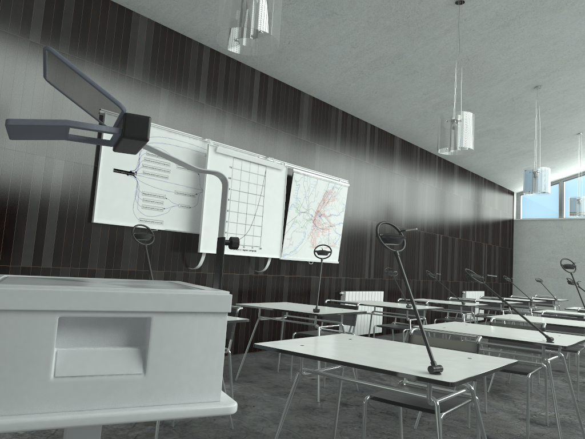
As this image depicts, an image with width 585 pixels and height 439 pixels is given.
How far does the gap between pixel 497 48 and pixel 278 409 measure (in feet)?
17.1

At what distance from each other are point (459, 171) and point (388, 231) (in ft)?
10.5

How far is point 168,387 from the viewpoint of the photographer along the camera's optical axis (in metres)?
1.14

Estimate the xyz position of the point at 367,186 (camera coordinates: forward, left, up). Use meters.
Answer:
(7.70, -1.14, 0.51)

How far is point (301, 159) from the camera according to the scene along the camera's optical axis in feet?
21.3

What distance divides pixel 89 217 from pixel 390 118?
4972 mm

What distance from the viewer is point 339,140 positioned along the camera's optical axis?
717 centimetres

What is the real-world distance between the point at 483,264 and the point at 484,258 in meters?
0.16

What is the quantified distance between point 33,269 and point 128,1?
2515 millimetres

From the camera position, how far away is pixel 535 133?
30.8ft

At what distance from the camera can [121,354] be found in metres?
1.12

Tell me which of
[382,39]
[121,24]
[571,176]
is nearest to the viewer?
[121,24]

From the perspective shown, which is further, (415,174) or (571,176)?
(571,176)

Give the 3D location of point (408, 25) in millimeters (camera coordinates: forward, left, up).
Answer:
(5629, -1292, 2155)

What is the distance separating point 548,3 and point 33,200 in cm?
565

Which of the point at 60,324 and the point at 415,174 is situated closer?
the point at 60,324

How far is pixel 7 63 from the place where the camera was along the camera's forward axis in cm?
385

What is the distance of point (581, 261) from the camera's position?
39.4 ft

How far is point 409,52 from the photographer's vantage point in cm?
614

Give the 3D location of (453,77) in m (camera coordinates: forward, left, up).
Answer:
(6.88, -2.18, 1.93)

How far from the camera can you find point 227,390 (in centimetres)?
402

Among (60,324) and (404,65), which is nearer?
(60,324)

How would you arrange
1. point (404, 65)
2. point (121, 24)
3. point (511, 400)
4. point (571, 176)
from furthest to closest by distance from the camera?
point (571, 176), point (404, 65), point (121, 24), point (511, 400)
